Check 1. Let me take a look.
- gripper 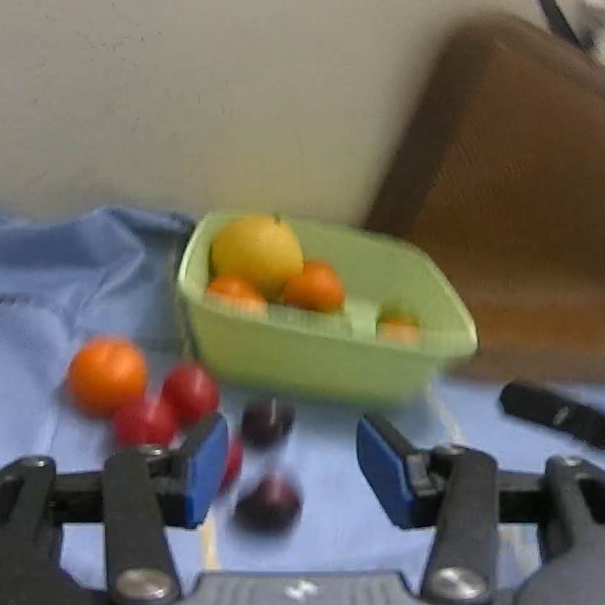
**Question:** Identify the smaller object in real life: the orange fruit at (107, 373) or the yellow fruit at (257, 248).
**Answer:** The orange fruit.

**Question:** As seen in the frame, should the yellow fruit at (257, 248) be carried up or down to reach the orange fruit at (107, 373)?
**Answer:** Down.

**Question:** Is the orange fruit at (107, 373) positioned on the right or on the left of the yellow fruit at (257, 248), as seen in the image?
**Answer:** Left.

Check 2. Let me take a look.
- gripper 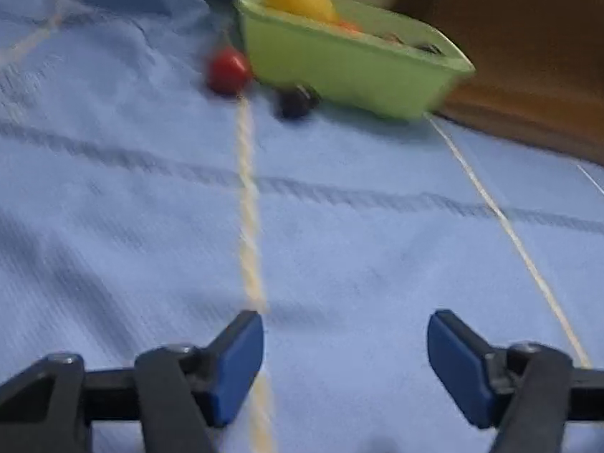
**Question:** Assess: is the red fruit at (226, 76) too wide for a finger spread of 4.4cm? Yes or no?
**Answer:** No.

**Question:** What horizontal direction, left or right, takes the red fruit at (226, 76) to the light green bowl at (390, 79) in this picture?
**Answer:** Right.

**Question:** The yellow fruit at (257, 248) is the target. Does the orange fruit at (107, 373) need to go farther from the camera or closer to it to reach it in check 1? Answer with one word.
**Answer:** Farther.

